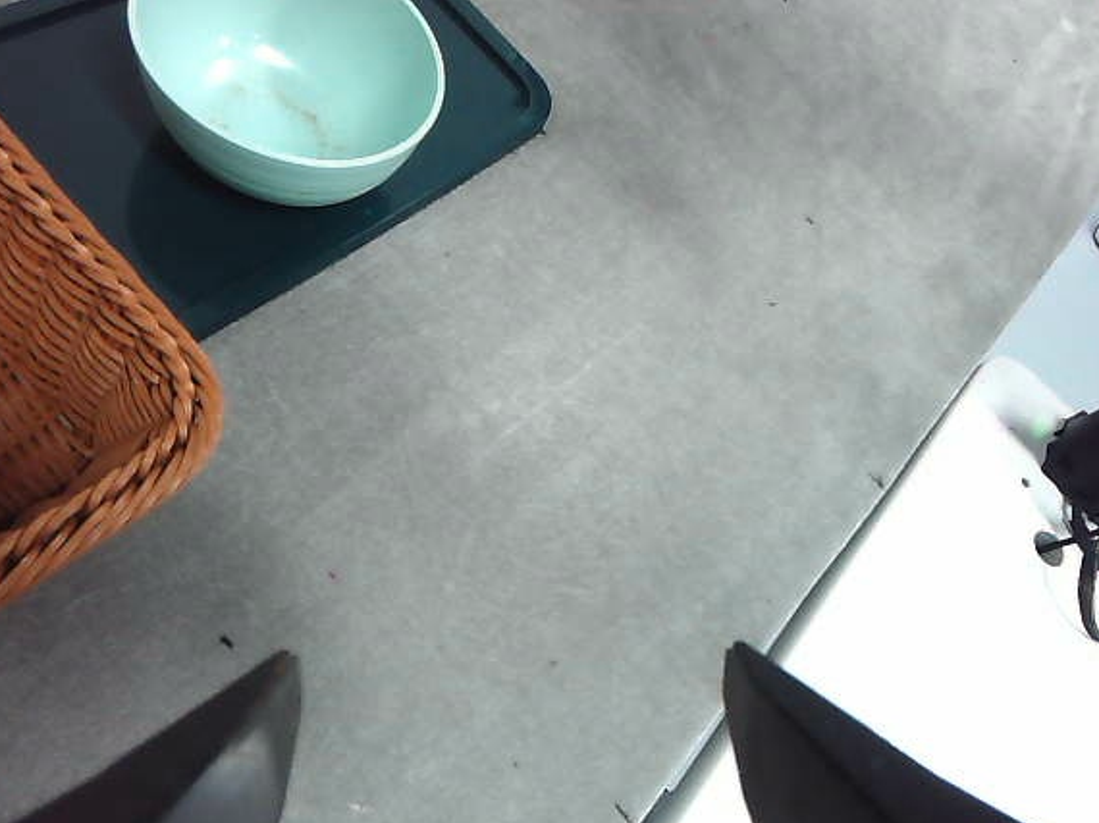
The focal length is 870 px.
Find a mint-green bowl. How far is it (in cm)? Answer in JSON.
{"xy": [288, 85], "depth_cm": 40.0}
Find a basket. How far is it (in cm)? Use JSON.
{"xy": [20, 365], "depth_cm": 30.3}
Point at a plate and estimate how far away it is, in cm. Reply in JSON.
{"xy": [230, 239], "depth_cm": 36.0}
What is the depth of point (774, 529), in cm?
40.8
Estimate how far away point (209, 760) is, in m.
0.092
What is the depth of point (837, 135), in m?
0.546
